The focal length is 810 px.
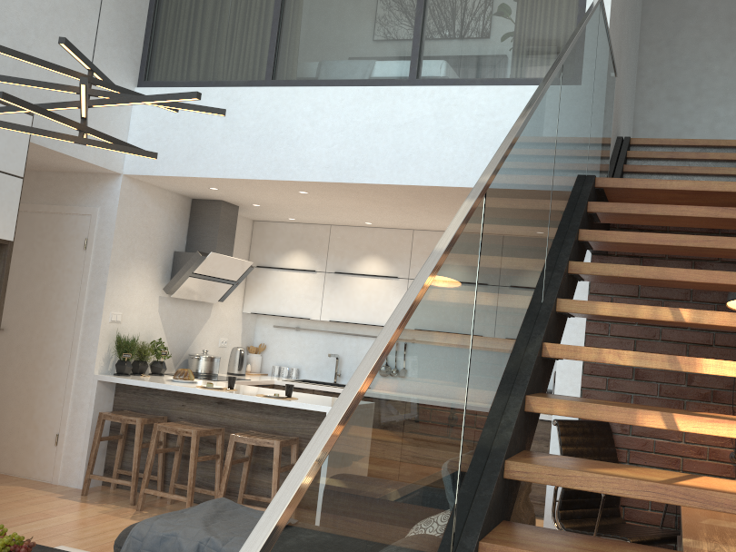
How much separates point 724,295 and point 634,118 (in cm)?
477

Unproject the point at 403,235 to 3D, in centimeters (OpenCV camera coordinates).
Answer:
(34, -39, 767)

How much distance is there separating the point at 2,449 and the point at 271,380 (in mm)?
2294

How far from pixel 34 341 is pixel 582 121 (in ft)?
15.4

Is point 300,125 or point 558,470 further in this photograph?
point 300,125

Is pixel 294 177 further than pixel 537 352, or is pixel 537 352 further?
pixel 294 177

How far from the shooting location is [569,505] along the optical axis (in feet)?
14.7

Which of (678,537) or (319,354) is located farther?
(319,354)

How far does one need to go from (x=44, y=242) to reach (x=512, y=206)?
5150mm

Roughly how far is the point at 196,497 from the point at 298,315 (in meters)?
2.36

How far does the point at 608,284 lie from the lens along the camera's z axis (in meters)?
4.94

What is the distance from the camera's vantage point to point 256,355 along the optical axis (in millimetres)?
8276

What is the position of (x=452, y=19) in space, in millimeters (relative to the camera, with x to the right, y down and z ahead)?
(586, -1789, 5544)

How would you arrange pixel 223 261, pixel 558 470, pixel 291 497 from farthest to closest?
1. pixel 223 261
2. pixel 558 470
3. pixel 291 497

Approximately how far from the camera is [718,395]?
183 inches

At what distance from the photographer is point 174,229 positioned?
23.0 ft

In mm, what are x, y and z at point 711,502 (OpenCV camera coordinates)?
(894, 589, 2078)

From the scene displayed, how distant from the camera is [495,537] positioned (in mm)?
2088

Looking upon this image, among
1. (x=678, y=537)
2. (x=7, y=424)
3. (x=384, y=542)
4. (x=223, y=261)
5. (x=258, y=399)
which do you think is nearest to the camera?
(x=384, y=542)

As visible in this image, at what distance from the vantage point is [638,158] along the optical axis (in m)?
5.92

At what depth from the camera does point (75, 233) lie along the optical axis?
21.1 feet

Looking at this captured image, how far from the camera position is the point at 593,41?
12.9 feet

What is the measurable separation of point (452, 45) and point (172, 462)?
368cm
